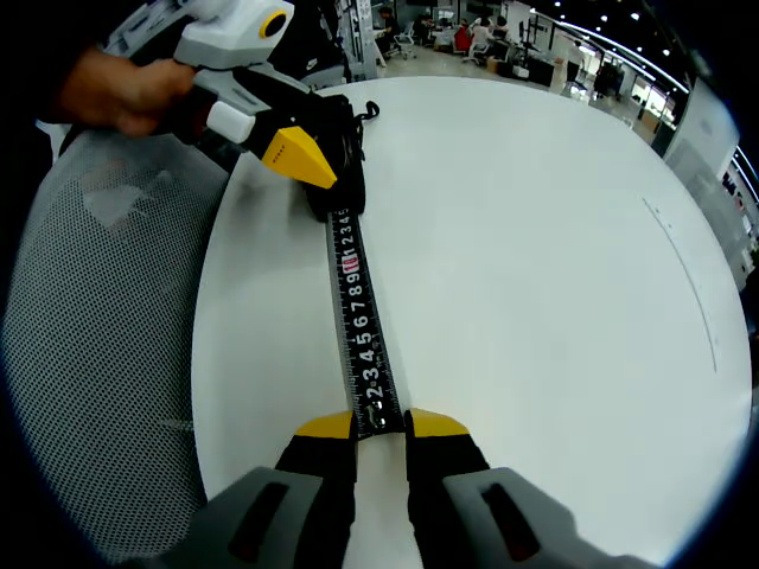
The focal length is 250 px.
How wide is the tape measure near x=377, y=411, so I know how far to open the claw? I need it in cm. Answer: 2.4 centimeters
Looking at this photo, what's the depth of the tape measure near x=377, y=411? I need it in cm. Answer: 10.8 centimeters
